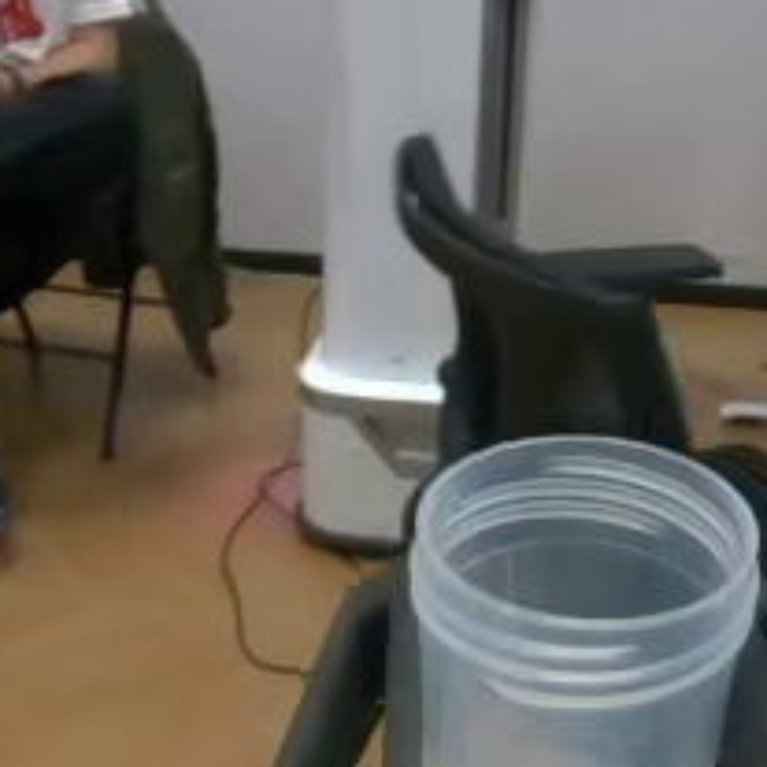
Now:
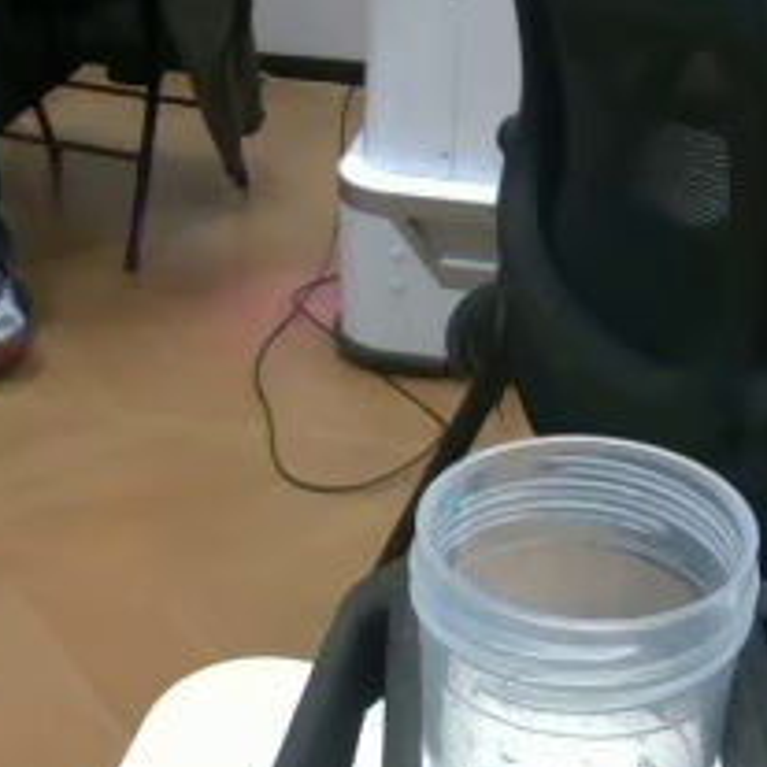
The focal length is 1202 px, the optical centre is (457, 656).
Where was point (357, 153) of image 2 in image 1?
[317, 356]
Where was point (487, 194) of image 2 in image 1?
[434, 398]
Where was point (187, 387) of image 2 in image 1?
[158, 573]
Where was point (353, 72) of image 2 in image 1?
[313, 267]
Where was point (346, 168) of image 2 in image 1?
[306, 372]
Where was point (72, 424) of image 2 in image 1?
[49, 612]
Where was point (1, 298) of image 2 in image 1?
out of view
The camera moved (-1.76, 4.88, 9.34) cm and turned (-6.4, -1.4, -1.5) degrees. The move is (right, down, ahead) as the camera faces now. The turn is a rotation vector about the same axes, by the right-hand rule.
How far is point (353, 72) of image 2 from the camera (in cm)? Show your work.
Match in image 1: (313, 267)
Lens distortion: small
Corrected for the turn = (313, 267) rotated by (6.4, 1.4, 1.5) degrees = (349, 110)
Shift in y = 110 − 72 = 38 px
Pixels from centre = 110 − 656 = -546 px
Depth = (focal length × move down − pixels from centre × move ahead) ÷ shift = (1202 × 4.88 − (-546) × 9.34) ÷ 38 = (5865.76 − (-5099.64)) ÷ 38 = 10965.4 ÷ 38 = 288.6 cm
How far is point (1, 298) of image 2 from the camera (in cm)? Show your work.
Match in image 1: out of view, so can't triangulate
Estimated depth ≈ 177.0 cm
